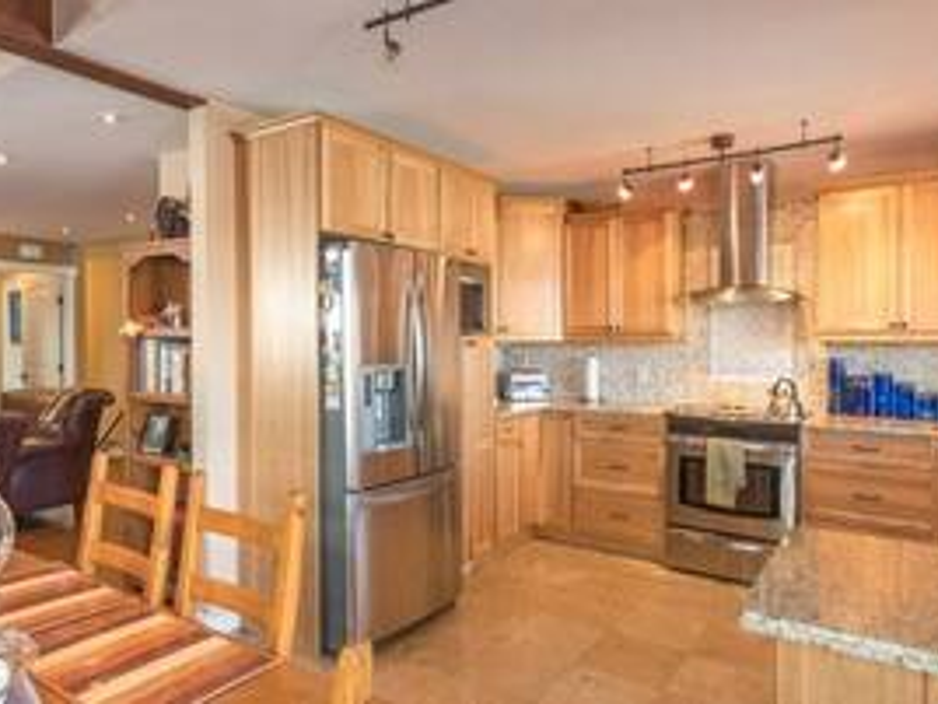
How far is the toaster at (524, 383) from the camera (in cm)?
486.3
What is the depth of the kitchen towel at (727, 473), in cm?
391.4
